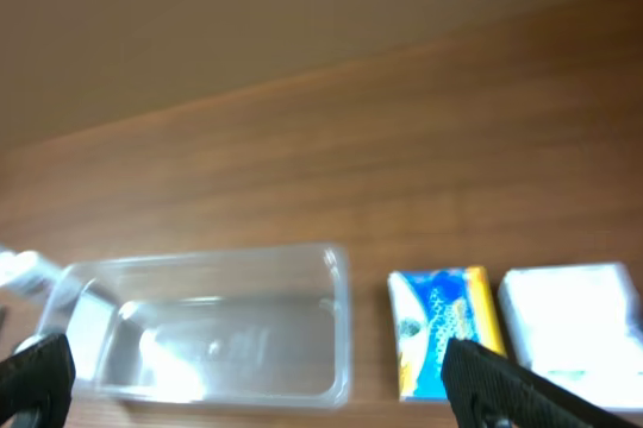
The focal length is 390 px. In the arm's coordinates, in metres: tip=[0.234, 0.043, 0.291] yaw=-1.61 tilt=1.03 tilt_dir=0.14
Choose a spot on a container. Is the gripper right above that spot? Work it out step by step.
Container: at (201, 327)
Going straight down, the gripper lands: below the picture
Offset right in the picture ≈ -0.172 m
Offset up in the picture ≈ 0.109 m
Picture right, in the arm's axes = (cos(yaw), sin(yaw)) = (cos(-1.61), sin(-1.61)) = (-0.039, -0.999)
Picture up, in the arm's axes = (-sin(yaw), cos(yaw)) = (0.999, -0.039)
Move = offset right × picture right + offset up × picture up = -0.172 × (-0.039, -0.999) + 0.109 × (0.999, -0.039) = (0.116, 0.168) m
Target = tip + move = (0.234, 0.043) + (0.116, 0.168) = (0.350, 0.211) m
Length of the move = √(0.116² + 0.168²) = 0.204 m
Lined up (within 0.02 m)? 0.204 ≥ 0.02, so no
